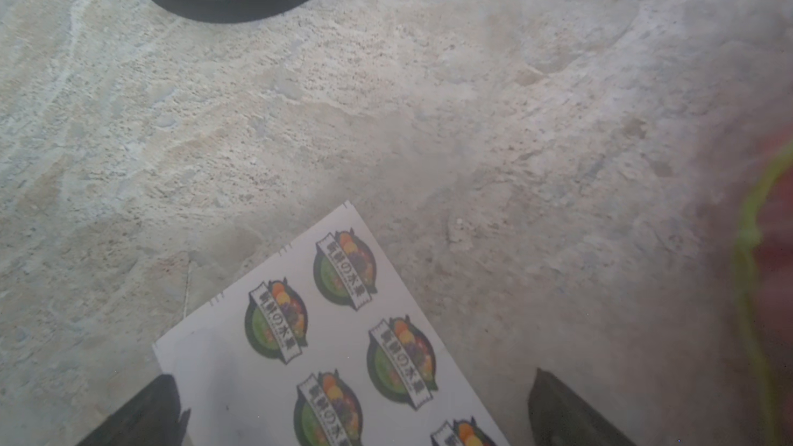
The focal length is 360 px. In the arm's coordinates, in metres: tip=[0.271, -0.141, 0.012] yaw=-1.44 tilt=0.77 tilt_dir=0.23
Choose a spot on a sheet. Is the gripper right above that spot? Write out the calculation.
Sheet: pixel (333, 361)
Going straight down, the gripper lands at: (356, 380)
Error right in the picture ≈ -0.006 m
Error up in the picture ≈ 0.005 m
Picture right, in the arm's axes = (cos(yaw), sin(yaw)) = (cos(-1.44), sin(-1.44)) = (0.130, -0.991)
Picture up, in the arm's axes = (-sin(yaw), cos(yaw)) = (0.991, 0.130)
Move = error right · picture right + error up · picture up = -0.006 · (0.130, -0.991) + 0.005 · (0.991, 0.130) = (0.004, 0.007) m
Target = tip + move = (0.271, -0.141) + (0.004, 0.007) = (0.275, -0.134) m
Distance to move = √(0.004² + 0.007²) = 0.008 m
Lined up (within 0.02 m)? 0.008 < 0.02, so yes
